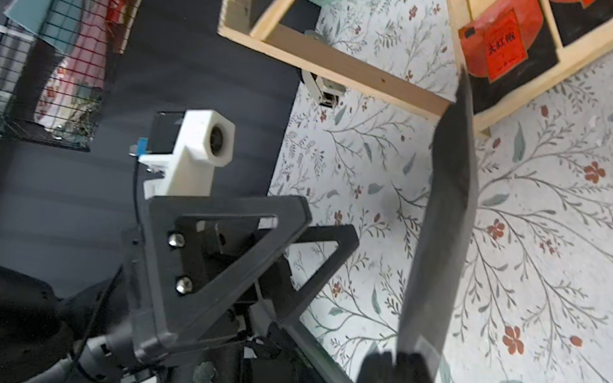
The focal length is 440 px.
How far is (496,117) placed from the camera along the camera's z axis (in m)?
0.324

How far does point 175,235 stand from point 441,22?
0.344m

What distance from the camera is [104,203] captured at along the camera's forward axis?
73.7 centimetres

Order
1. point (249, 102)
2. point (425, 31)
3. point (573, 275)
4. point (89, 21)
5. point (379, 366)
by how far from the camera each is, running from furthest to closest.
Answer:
point (249, 102), point (89, 21), point (425, 31), point (573, 275), point (379, 366)

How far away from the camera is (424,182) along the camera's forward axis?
422mm

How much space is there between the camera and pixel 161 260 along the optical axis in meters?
0.235

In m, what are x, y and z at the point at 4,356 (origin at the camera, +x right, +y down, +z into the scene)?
(-0.144, 0.072, 0.269)

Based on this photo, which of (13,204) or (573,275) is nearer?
(573,275)

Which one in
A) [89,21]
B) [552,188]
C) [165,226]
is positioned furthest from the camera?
[89,21]

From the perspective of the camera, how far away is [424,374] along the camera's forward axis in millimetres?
87

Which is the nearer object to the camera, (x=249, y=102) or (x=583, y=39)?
(x=583, y=39)

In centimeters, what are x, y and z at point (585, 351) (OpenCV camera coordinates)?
(17.0, 9.2, 25.7)

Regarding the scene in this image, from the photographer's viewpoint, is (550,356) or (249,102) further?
(249,102)

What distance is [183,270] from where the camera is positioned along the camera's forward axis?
0.769 feet

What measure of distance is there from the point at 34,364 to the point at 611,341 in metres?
0.318

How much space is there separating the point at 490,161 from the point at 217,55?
0.530 m

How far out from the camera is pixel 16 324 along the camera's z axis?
0.271 metres

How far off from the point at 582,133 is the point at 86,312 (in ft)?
1.074

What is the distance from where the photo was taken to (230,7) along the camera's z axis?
262 millimetres

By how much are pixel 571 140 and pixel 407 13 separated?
0.286 m

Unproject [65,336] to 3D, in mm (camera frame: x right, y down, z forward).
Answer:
(-129, 72, 296)

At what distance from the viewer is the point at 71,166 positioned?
0.712 meters

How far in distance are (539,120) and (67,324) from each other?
33.0 cm
